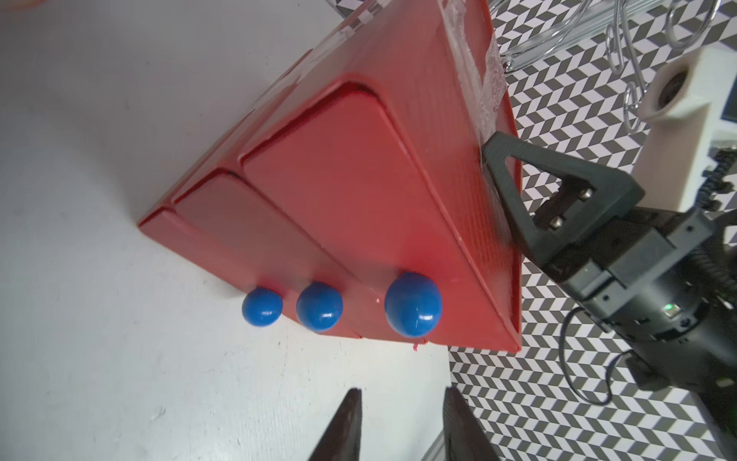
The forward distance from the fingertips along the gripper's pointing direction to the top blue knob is 3.6 centimetres.
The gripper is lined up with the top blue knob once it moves 1.5 centimetres right and 0.6 centimetres up.
